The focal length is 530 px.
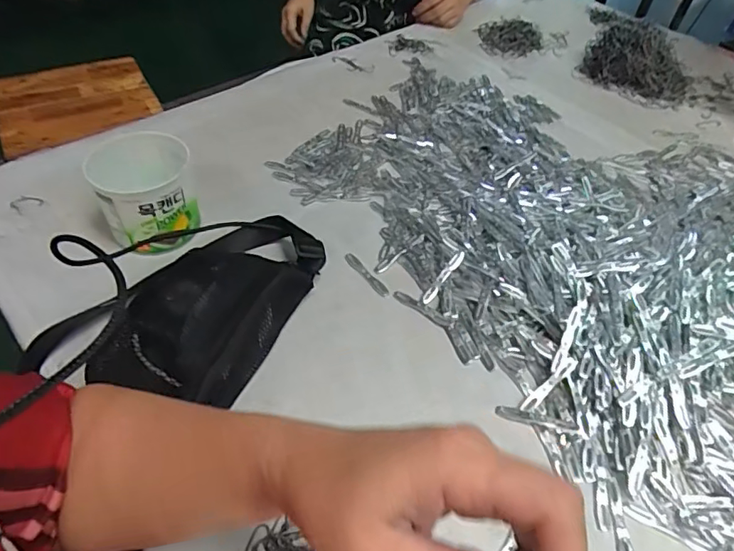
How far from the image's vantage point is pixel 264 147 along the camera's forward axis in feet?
2.43

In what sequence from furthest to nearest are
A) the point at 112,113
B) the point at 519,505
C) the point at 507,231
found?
the point at 112,113 → the point at 507,231 → the point at 519,505

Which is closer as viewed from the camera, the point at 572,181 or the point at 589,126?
the point at 572,181

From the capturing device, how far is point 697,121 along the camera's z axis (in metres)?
0.85

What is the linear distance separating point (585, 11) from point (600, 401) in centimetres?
95.4

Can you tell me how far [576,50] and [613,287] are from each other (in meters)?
0.63

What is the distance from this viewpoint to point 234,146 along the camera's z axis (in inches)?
28.84

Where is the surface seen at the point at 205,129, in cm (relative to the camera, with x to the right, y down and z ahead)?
(-22.2, -20.0, 72.9)

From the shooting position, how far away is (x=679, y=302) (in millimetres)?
511

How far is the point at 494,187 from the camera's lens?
2.164ft

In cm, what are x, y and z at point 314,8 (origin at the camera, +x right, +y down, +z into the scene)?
(-11.3, -56.9, 113.3)

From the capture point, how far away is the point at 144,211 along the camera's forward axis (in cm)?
52.3

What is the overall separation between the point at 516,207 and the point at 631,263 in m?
0.14

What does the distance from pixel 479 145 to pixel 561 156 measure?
4.66 inches

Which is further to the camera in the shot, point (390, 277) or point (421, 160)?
point (421, 160)

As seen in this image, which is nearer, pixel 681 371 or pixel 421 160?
pixel 681 371

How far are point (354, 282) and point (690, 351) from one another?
31.8cm

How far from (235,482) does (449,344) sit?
305 mm

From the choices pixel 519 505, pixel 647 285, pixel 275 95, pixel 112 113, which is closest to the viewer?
pixel 519 505

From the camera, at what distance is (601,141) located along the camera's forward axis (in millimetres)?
779

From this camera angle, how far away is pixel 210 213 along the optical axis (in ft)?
2.12

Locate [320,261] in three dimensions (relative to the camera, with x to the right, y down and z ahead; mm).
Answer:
(-47, -14, 536)

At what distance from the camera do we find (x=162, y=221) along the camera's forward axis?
54.0 centimetres
